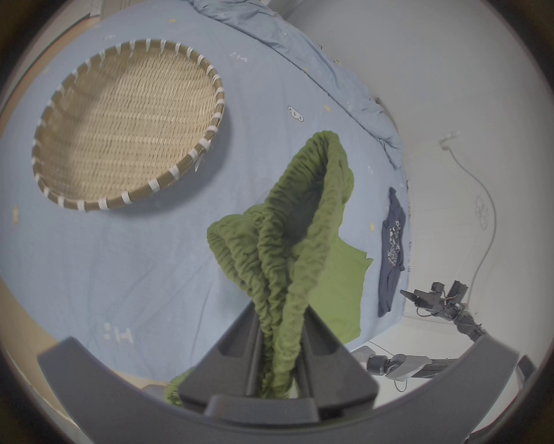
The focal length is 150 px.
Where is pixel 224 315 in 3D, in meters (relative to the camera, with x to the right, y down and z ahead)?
(-0.085, 0.151, 0.208)

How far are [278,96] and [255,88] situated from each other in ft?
0.217

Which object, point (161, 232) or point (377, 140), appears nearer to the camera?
point (161, 232)

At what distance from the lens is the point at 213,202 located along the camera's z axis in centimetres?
21.8

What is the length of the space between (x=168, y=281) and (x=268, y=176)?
241 millimetres

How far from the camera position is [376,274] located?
1.635 ft

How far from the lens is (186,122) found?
0.190 metres

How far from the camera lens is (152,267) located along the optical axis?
0.536 ft

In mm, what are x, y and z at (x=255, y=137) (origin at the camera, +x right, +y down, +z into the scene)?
(-43, -165, 268)

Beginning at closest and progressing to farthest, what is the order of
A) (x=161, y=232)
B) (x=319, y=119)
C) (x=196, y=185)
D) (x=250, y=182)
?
(x=161, y=232) → (x=196, y=185) → (x=250, y=182) → (x=319, y=119)

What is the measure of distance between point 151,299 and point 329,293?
348 millimetres

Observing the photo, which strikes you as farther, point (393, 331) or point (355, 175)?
point (393, 331)

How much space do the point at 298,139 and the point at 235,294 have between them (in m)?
0.354

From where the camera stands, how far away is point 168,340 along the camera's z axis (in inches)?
6.14

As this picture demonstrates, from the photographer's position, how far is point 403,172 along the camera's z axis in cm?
93.1

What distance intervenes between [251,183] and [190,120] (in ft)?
0.495

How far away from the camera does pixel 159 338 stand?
149 mm

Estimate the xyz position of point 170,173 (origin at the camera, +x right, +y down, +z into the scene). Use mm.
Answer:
(-113, -52, 134)

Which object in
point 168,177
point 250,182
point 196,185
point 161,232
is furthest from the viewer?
point 250,182

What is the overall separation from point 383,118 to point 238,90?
82.5cm

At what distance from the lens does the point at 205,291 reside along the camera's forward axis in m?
0.200

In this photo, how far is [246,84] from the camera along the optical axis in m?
0.266

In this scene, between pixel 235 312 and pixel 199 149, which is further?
pixel 235 312
